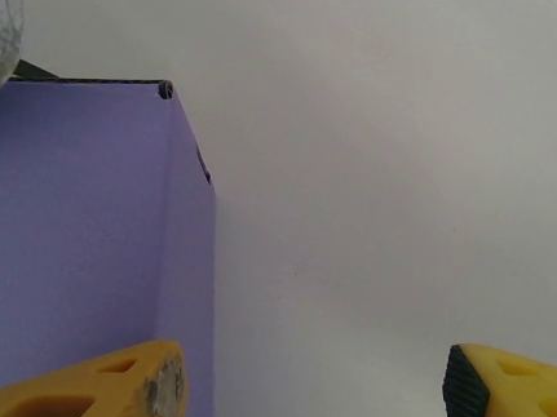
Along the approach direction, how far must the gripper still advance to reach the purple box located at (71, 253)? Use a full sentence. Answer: Depth-wise, along the approach, the purple box lies in front of the fingers by 0.016 m.
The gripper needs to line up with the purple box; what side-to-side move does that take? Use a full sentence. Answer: Measured left/right from the fingertips, the purple box sits 0.049 m left.
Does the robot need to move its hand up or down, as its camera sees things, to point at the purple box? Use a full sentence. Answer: To point right at the purple box, the image-frame shift for the gripper is up.
